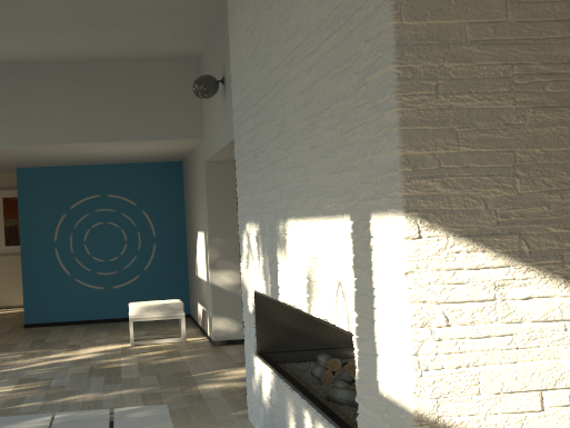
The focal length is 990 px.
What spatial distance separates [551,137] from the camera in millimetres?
2841

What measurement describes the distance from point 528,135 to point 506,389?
0.73 meters

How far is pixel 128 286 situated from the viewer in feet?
44.7

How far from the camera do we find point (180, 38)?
30.5ft

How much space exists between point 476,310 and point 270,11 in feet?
7.90

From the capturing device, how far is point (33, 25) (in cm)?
833

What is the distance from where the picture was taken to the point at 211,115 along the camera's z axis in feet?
31.0

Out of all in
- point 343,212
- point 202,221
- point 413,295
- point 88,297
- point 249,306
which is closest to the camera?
point 413,295

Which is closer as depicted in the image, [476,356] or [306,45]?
[476,356]

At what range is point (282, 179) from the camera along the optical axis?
4.67 metres

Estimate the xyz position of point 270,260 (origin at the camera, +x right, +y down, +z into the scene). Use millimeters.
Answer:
(-77, 246, 5185)

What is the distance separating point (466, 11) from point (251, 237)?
10.4ft

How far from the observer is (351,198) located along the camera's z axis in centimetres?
332

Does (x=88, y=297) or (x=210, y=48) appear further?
(x=88, y=297)

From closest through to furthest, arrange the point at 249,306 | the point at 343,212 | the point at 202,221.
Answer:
the point at 343,212, the point at 249,306, the point at 202,221

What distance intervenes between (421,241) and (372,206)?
325mm

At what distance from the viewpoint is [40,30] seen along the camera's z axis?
338 inches

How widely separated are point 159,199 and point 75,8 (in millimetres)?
6099

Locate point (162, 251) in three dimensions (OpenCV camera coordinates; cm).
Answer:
(-171, 53, 1372)

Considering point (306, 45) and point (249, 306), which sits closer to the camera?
point (306, 45)

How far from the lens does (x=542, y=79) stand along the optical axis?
2833 mm

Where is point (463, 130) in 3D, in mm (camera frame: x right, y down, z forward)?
(503, -234, 2800)

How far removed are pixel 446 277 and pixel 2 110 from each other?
811 cm
